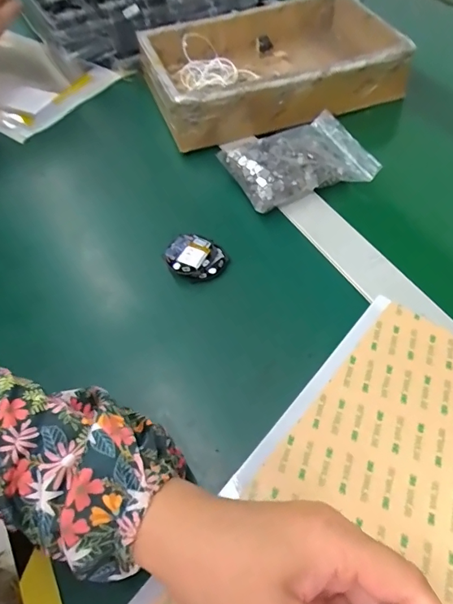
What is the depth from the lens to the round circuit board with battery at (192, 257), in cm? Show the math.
Edge pixels: (163, 258), (229, 258)
Real size across the view ~ 5.7 cm
Size in the image = 229 - 163 = 66 px
Focal length ~ 450 px
Depth = focal length * real size / size in the image = 450 * 5.7 / 66 = 38.9 cm
